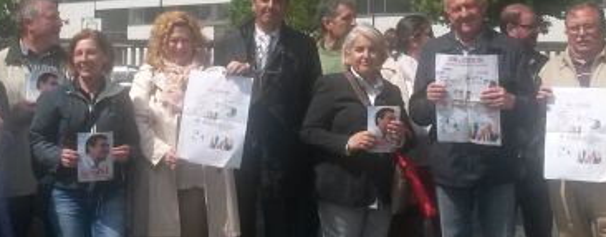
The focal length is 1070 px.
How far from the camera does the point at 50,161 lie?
18.9 ft

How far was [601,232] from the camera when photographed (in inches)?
233

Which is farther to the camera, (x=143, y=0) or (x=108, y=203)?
(x=143, y=0)

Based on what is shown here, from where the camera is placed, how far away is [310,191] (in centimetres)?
662

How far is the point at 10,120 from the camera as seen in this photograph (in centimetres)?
616

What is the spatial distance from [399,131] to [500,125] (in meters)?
0.58

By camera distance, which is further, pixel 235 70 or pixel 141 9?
pixel 141 9

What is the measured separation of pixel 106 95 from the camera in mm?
5951

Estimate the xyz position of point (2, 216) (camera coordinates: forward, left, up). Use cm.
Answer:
(601, 168, -55)

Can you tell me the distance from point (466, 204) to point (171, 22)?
6.48 ft

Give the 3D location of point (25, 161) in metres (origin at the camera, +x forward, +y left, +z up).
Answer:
(6.41, 1.65, -0.26)

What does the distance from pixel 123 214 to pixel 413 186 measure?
1738 millimetres

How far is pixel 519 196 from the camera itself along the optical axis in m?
6.62

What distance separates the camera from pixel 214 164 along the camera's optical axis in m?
5.97

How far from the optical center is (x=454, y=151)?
19.5ft

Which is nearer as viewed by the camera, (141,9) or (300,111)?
(300,111)

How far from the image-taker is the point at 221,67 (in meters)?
6.24

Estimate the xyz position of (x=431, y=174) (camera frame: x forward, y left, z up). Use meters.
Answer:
(6.52, -0.78, -0.34)

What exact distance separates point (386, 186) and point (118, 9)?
68265 millimetres

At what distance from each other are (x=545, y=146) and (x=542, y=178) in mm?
561

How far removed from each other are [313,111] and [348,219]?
0.66 metres
